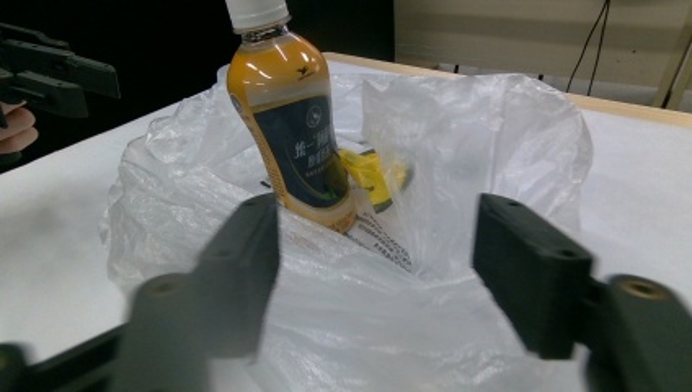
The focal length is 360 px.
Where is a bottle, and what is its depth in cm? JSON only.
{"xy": [279, 89], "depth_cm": 18.5}
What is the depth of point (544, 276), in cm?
6.8
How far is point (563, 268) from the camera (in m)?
0.066
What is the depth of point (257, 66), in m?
0.183
